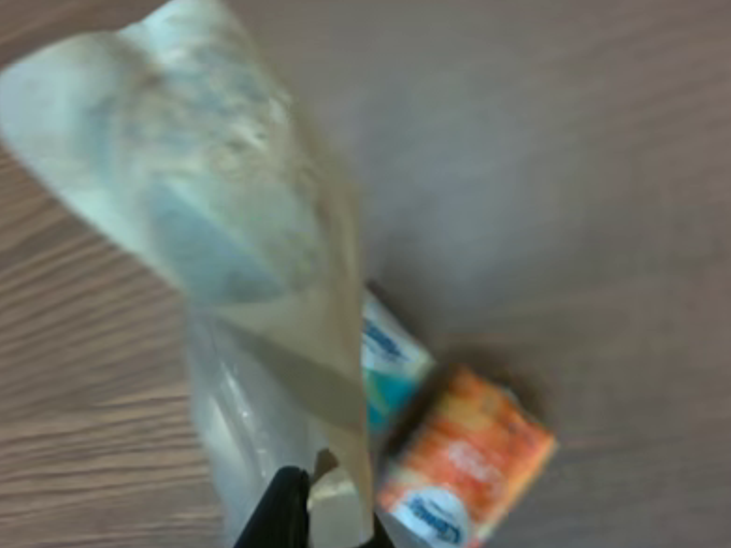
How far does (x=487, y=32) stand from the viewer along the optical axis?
0.967 feet

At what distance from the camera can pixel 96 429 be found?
1.065ft

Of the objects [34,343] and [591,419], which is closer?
[591,419]

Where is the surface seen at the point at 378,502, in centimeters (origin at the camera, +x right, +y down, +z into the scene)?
(0.6, 11.1, 29.6)

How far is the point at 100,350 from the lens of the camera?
0.324m

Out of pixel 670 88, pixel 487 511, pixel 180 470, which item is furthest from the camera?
pixel 180 470

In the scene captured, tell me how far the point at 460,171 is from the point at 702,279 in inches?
4.63

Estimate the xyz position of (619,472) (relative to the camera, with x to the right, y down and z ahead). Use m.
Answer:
(0.116, 0.091, 0.285)

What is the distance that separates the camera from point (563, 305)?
289 mm

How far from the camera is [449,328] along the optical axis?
0.297 metres

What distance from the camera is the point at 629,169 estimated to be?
0.285 m

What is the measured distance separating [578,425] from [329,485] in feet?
0.765

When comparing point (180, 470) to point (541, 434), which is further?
point (180, 470)

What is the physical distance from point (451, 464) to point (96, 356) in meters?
0.198

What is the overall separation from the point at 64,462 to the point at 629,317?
0.998 feet

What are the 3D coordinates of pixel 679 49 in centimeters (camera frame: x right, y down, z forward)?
(14.1, -10.1, 28.2)

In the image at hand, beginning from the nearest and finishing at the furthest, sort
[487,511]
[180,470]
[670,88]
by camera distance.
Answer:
[487,511], [670,88], [180,470]

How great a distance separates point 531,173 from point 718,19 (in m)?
0.103

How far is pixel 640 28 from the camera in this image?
28.5 centimetres

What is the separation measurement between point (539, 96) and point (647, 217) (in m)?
0.075

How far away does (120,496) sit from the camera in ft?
1.057

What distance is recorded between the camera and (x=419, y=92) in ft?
0.981

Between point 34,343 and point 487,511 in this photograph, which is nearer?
point 487,511
